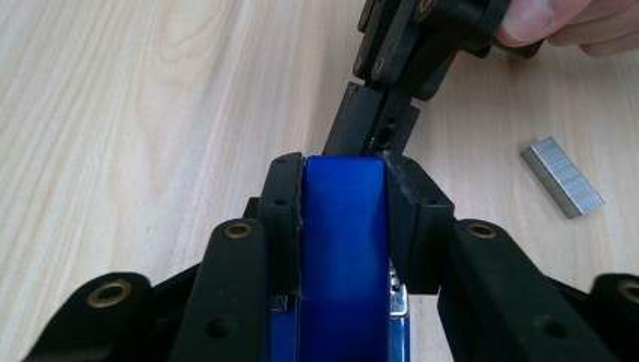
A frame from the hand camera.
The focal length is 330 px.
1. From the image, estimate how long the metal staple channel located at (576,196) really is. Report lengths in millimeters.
35 millimeters.
